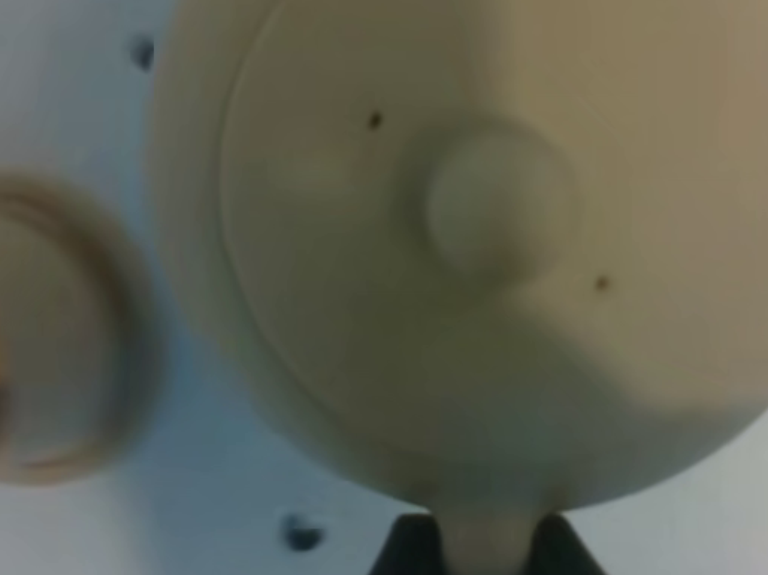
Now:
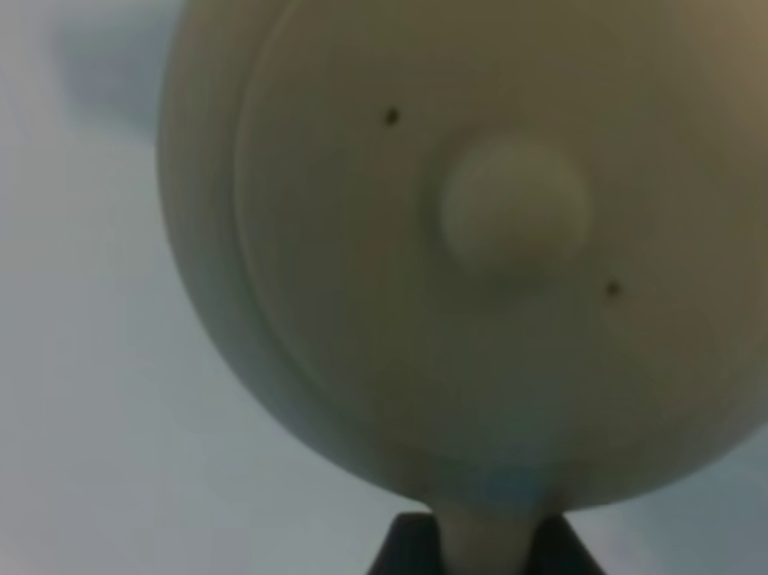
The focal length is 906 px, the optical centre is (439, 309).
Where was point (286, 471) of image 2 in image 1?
out of view
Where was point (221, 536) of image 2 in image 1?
out of view
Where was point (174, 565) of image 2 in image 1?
out of view
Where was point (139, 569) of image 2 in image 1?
out of view
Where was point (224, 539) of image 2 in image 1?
out of view
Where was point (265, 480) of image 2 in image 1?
out of view
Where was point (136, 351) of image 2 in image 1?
out of view
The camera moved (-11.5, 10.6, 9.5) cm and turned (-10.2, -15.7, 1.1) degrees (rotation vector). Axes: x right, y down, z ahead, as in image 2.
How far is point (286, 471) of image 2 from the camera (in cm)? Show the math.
Same point in image 1: out of view, so can't triangulate
Depth by eye ≈ 21.5 cm
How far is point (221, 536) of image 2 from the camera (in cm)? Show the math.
Same point in image 1: out of view, so can't triangulate
Depth by eye ≈ 22.3 cm
